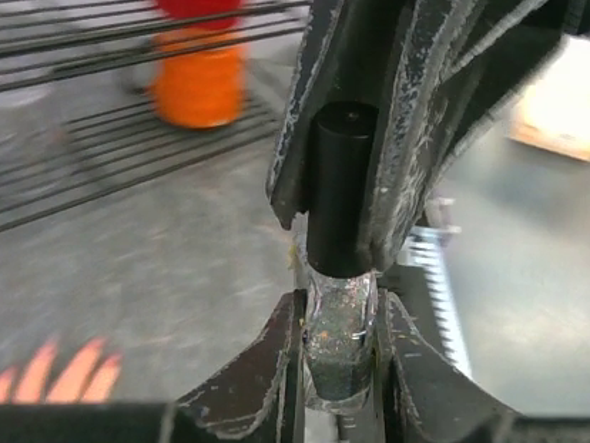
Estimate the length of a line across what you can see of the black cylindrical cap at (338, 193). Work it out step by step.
True span ≈ 3.6 cm
Edge pixels: (334, 277), (344, 103)
Span in the image = √((344 - 334)² + (277 - 103)²) = 174 px
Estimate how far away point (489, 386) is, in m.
0.505
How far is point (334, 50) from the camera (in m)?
0.103
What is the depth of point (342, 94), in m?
0.108
